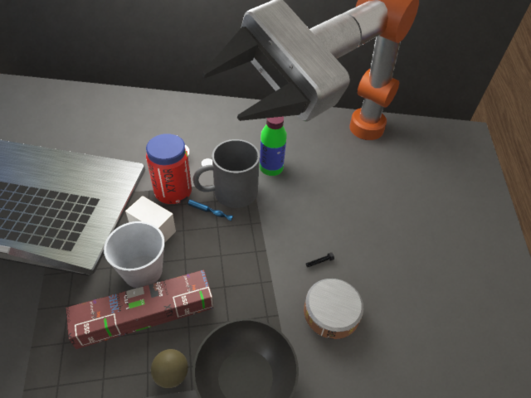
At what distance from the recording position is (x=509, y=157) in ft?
7.330

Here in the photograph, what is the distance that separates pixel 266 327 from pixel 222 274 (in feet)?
0.417

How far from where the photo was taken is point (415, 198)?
0.837m

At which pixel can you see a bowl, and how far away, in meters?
(246, 362), 0.622 meters

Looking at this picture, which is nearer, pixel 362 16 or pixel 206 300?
pixel 362 16

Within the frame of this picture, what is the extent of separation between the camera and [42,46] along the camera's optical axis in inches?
41.98

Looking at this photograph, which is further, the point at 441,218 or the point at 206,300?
the point at 441,218

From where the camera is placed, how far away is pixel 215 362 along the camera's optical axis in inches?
24.18

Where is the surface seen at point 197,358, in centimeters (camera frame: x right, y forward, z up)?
(-9.0, 58.9, -21.0)

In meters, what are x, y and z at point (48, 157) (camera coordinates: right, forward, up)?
(-0.409, 0.844, 0.077)

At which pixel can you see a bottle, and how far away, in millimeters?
[273, 147], 799 millimeters

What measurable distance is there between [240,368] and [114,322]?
183 millimetres

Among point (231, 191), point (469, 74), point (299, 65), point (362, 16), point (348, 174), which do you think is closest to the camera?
point (299, 65)

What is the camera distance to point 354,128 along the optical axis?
0.927 m

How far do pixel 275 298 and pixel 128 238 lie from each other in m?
0.245

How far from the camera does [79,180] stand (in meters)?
0.812

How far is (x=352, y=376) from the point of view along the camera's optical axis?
2.038ft

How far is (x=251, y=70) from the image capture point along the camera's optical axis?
1.060 metres

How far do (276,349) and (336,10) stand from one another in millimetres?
687
